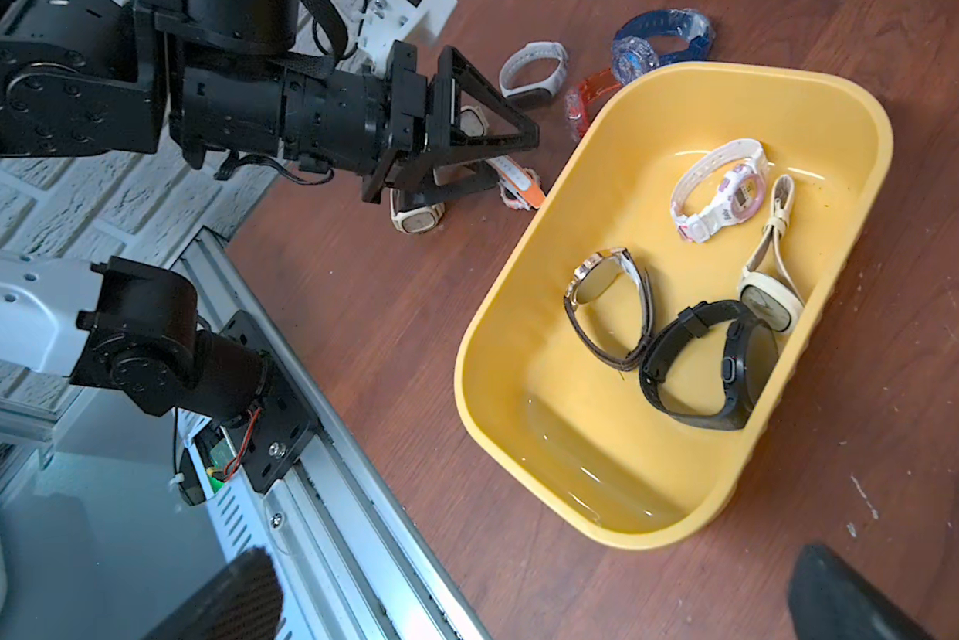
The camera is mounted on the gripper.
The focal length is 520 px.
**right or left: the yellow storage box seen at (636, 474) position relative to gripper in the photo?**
right

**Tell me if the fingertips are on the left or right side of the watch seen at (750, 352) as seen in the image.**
left

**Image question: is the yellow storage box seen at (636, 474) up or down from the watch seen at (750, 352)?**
down

